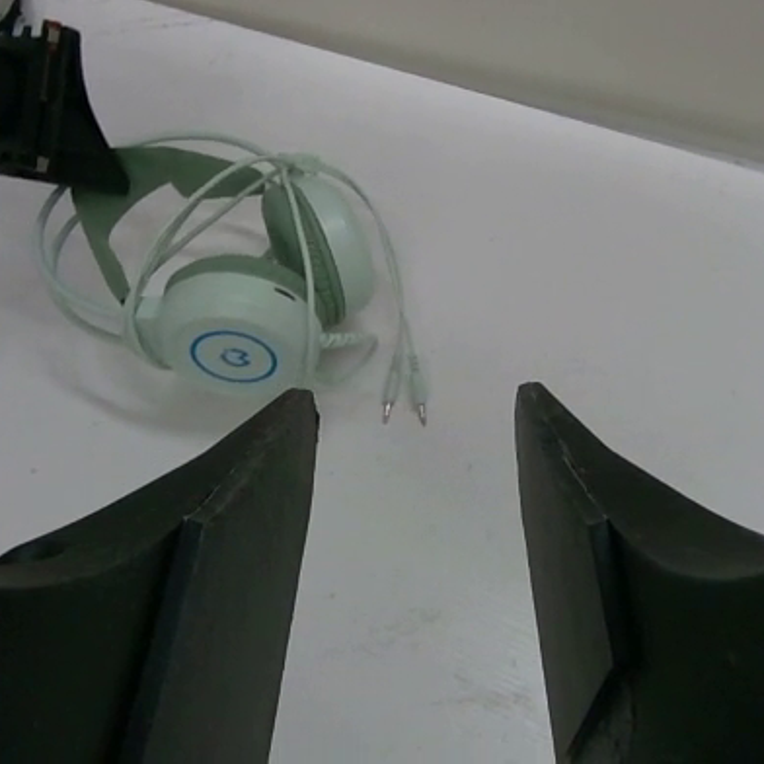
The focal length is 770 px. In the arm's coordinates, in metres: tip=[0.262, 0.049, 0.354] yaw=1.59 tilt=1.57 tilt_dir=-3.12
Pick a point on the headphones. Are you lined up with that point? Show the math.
Headphones: at (240, 324)
Going straight down, the gripper lands at: (466, 744)
Gap right in the picture ≈ -0.124 m
Gap up in the picture ≈ 0.199 m
Picture right, in the arm's axes = (cos(yaw), sin(yaw)) = (cos(1.59), sin(1.59)) = (-0.019, 1.000)
Picture up, in the arm's axes = (-sin(yaw), cos(yaw)) = (-1.000, -0.019)
Move = gap right · picture right + gap up · picture up = -0.124 · (-0.019, 1.000) + 0.199 · (-1.000, -0.019) = (-0.197, -0.128) m
New position = tip + move = (0.262, 0.049) + (-0.197, -0.128) = (0.065, -0.079) m
Distance to move = √((-0.197)² + (-0.128)²) = 0.235 m
Lined up (within 0.02 m)? 0.235 ≥ 0.02, so no
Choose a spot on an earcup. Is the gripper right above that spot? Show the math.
Earcup: at (342, 256)
Going straight down, the gripper lands at: (466, 744)
Gap right in the picture ≈ -0.070 m
Gap up in the picture ≈ 0.258 m
Picture right, in the arm's axes = (cos(yaw), sin(yaw)) = (cos(1.59), sin(1.59)) = (-0.019, 1.000)
Picture up, in the arm's axes = (-sin(yaw), cos(yaw)) = (-1.000, -0.019)
Move = gap right · picture right + gap up · picture up = -0.070 · (-0.019, 1.000) + 0.258 · (-1.000, -0.019) = (-0.257, -0.075) m
New position = tip + move = (0.262, 0.049) + (-0.257, -0.075) = (0.005, -0.026) m
Distance to move = √((-0.257)² + (-0.075)²) = 0.268 m
Lined up (within 0.02 m)? 0.268 ≥ 0.02, so no
